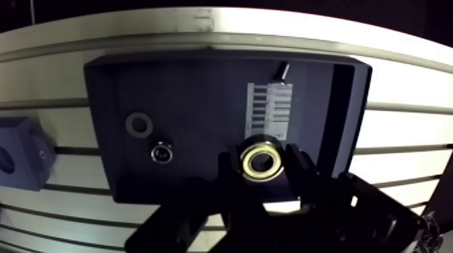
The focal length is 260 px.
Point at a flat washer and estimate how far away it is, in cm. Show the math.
Position in the image: (138, 124)
Opposite edges: (129, 115), (149, 135)
Apparent span = sqrt((149 - 129)**2 + (135 - 115)**2) = 28 px
Real span ~ 2.3 cm
Depth = focal length * real span / apparent span = 260 * 2.3 / 28 = 21.4 cm
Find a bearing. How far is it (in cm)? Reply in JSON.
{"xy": [247, 161], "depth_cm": 17.6}
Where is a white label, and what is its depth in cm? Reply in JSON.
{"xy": [269, 111], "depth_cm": 20.4}
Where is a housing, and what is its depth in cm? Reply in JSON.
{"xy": [17, 161], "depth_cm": 20.0}
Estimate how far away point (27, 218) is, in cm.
27.2
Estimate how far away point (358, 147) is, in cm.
23.2
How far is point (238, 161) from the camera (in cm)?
16.7
